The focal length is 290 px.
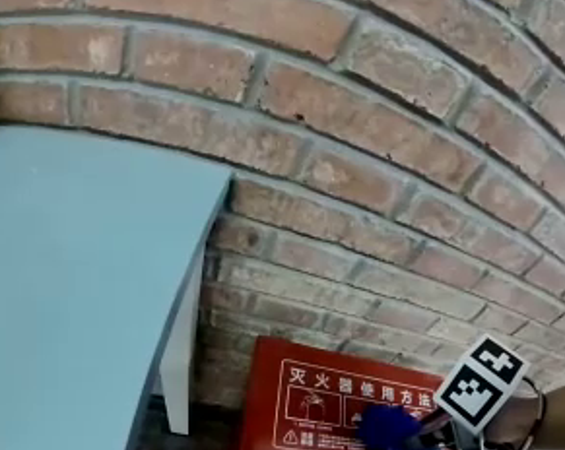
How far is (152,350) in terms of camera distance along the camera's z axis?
13.8 centimetres

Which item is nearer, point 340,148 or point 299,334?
point 340,148

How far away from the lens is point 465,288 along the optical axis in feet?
1.282

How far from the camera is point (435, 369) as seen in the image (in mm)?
526

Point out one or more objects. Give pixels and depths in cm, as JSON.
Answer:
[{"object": "brick wall", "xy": [472, 125], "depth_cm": 27.3}, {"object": "cloth", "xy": [395, 431], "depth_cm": 30.8}, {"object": "box", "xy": [313, 412], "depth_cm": 33.6}]

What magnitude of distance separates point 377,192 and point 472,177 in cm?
11.0

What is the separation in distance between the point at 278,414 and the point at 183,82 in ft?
1.271

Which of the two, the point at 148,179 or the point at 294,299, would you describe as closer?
the point at 148,179

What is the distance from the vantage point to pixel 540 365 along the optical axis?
498 millimetres

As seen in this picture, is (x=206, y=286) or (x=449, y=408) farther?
(x=206, y=286)

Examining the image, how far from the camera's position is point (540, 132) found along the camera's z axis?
26.1 cm

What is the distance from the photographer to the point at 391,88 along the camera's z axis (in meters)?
0.269

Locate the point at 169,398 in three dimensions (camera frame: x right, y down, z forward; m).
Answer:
(-0.239, 0.332, 0.506)

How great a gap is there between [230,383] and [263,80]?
0.596 m

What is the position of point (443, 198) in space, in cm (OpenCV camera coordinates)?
(18.2, -3.9, 32.0)

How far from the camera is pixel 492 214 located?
1.052ft

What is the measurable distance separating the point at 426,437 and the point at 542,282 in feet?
1.052

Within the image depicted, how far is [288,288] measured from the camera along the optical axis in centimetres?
41.7
